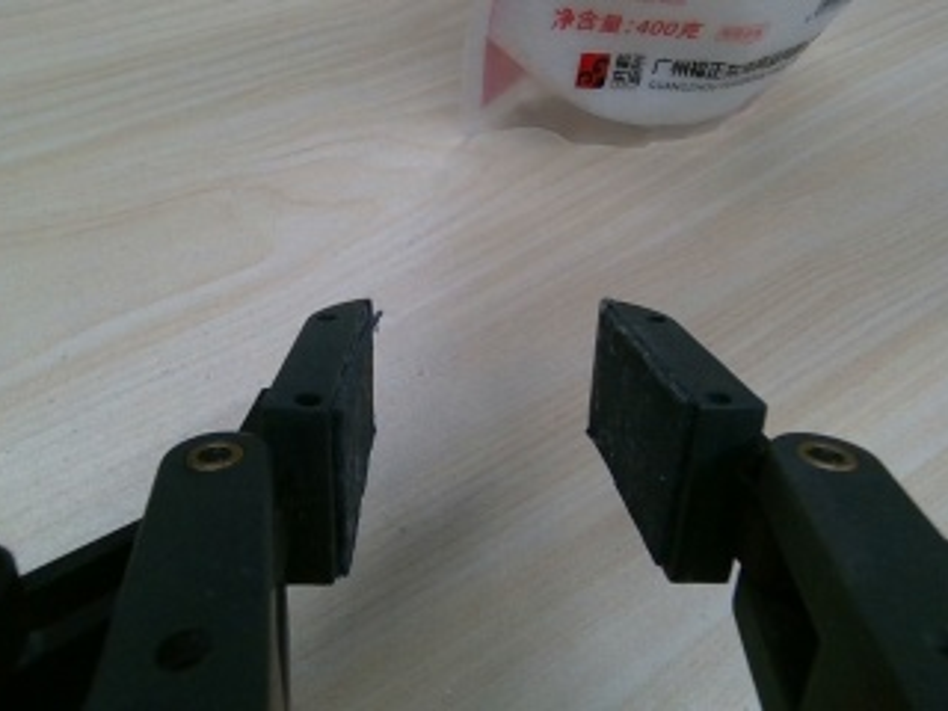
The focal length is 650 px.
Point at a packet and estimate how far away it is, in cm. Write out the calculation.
Location: (620, 66)
Edge pixels: (466, 68), (786, 68)
Size in pixels = 786 - 466 = 320 px
True size ~ 9.1 cm
Distance = focal length * true size / size in pixels = 650 * 9.1 / 320 = 18.5 cm
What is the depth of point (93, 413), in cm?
14.0
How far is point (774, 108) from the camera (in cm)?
20.7
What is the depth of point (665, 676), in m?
0.124
